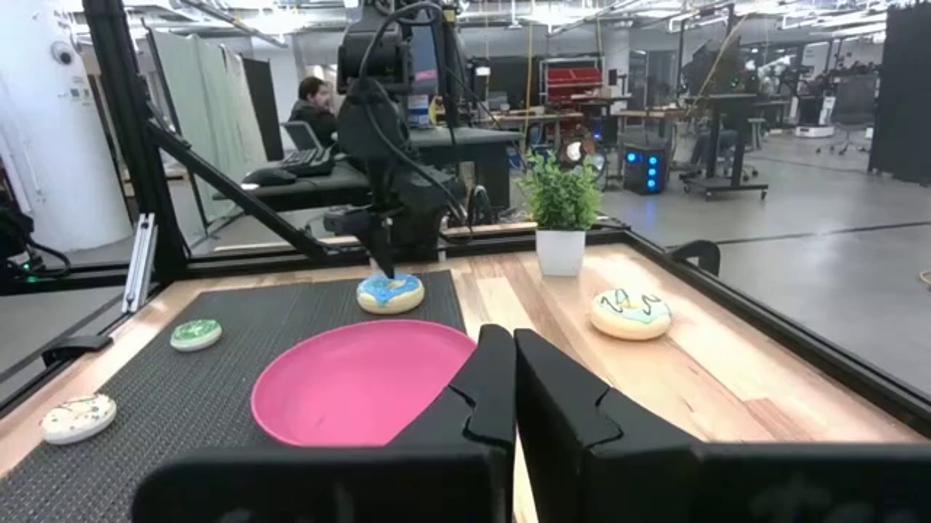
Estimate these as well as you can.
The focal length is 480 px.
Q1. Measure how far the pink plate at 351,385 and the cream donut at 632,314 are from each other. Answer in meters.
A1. 0.284

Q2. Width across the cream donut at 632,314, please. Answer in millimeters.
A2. 78

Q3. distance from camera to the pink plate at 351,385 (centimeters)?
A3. 41.9

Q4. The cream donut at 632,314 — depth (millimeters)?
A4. 483

